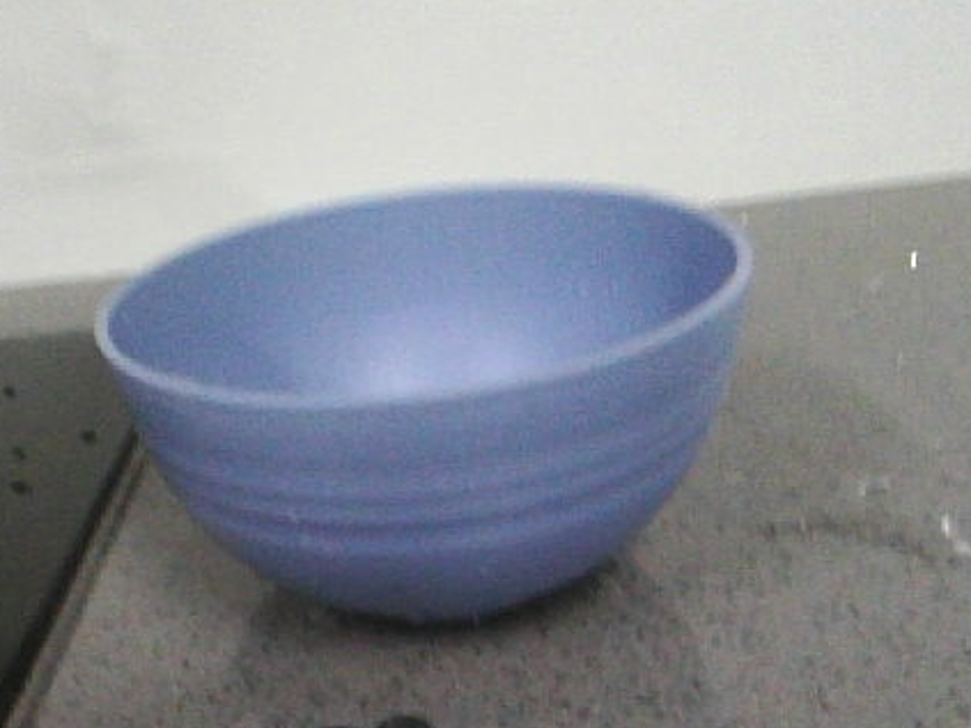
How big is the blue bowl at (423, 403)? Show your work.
Real span ≈ 12.0 cm
Edge pixels: (141, 435), (723, 380)
Span in pixels = √((723 - 141)² + (435 - 380)²) = 585 px
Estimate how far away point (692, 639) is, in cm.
25.2
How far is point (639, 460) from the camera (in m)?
0.214
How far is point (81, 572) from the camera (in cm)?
31.1
